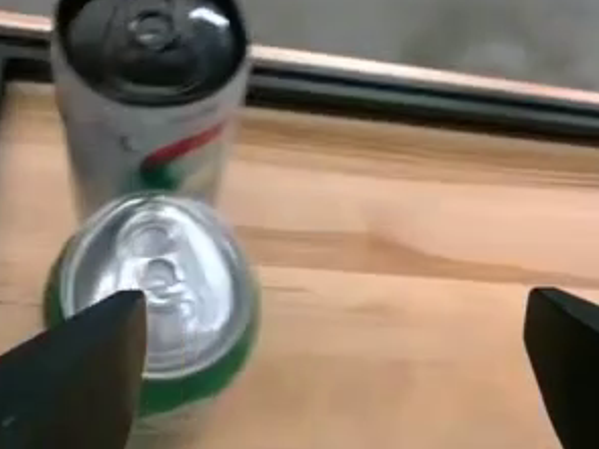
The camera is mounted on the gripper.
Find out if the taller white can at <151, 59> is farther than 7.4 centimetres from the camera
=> Yes
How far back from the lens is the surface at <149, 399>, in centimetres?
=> 18.3 centimetres
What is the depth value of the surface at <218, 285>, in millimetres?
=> 190 millimetres
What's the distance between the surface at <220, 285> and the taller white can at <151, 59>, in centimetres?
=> 6.7 centimetres
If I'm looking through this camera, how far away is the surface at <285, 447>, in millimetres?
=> 296 millimetres
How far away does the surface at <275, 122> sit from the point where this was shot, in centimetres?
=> 37.1 centimetres
